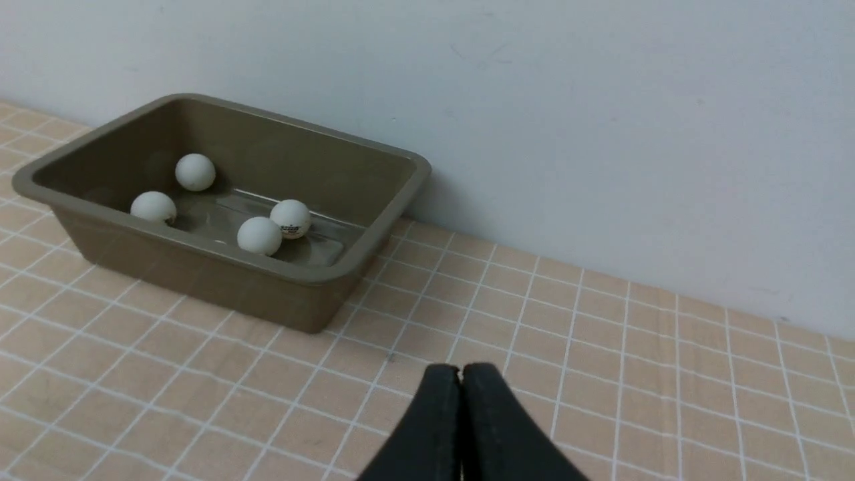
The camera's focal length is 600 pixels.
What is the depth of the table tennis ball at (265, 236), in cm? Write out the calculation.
Actual size: about 3.9 cm
Edges: (240, 228), (281, 242)
Size in pixels = sqrt((281 - 240)^2 + (242 - 228)^2) = 43 px
Distance = focal length * actual size / size in pixels = 600 * 3.9 / 43 = 54.4 cm
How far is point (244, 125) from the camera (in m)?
0.639
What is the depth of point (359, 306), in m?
0.552
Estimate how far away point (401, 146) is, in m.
0.637
